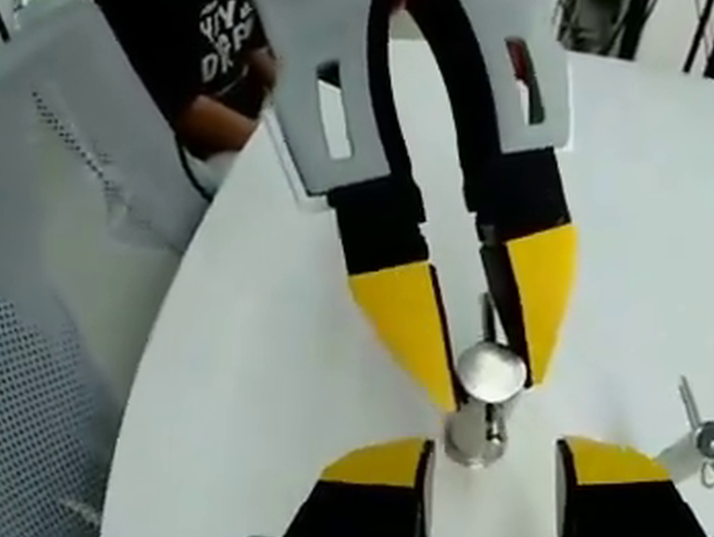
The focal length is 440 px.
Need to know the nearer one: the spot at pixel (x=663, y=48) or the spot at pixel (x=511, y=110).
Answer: The spot at pixel (x=511, y=110) is in front.
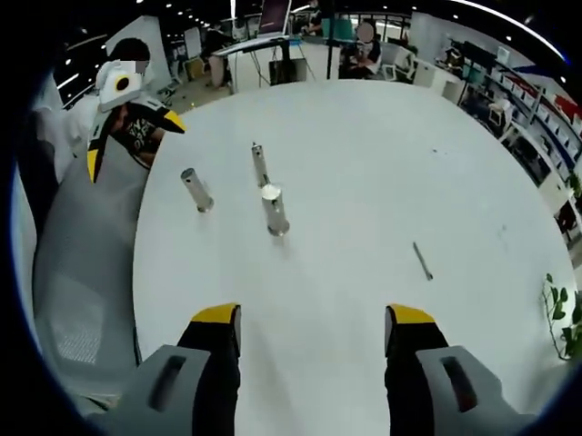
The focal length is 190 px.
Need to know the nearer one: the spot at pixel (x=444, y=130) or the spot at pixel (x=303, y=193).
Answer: The spot at pixel (x=303, y=193) is in front.
